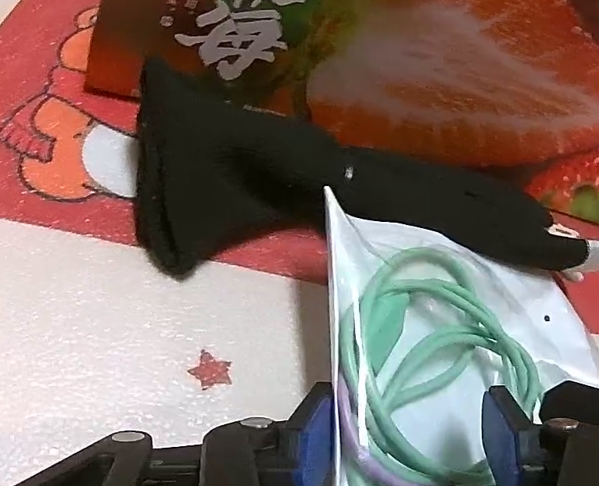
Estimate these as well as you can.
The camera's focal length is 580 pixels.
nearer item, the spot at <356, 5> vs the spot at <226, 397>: spot at <226, 397>
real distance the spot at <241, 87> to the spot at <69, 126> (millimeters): 71
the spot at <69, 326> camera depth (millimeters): 160
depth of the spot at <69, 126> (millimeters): 212
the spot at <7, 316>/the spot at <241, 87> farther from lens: spot at <241, 87>
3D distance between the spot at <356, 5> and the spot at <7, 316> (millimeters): 160
